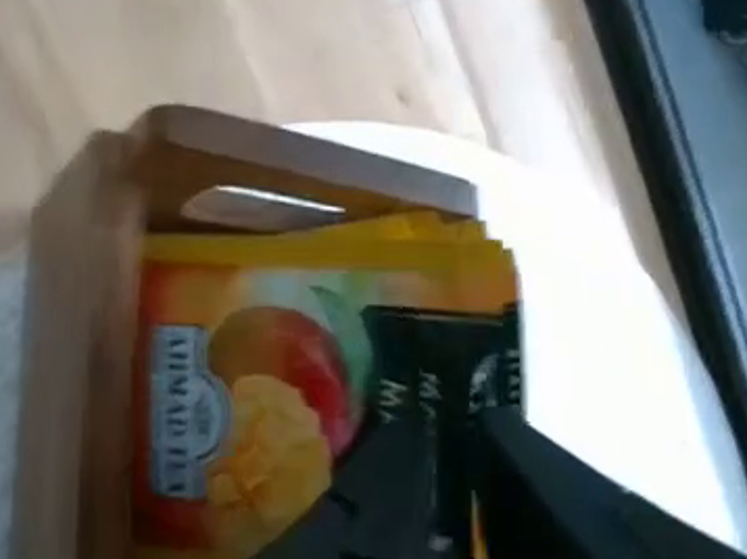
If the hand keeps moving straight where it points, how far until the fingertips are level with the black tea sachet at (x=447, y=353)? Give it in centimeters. ~1.3 centimeters
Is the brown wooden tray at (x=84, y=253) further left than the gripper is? yes
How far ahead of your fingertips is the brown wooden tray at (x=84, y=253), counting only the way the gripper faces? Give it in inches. ~0.6 inches
